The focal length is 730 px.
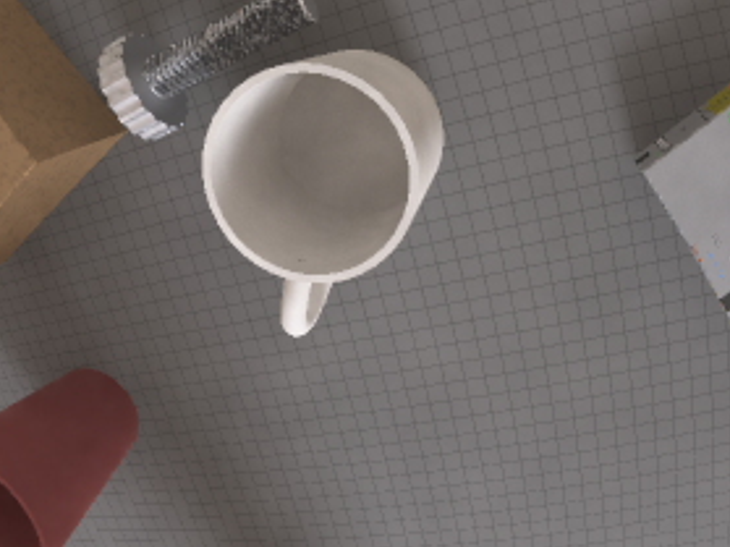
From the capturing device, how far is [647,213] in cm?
30.2

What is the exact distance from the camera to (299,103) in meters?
0.313

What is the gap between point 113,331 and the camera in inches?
14.97

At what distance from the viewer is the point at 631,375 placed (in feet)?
1.074

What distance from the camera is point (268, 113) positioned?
29.5cm

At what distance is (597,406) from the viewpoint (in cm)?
33.6

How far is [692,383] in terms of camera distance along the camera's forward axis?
0.322 meters

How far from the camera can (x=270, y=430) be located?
37.9 cm
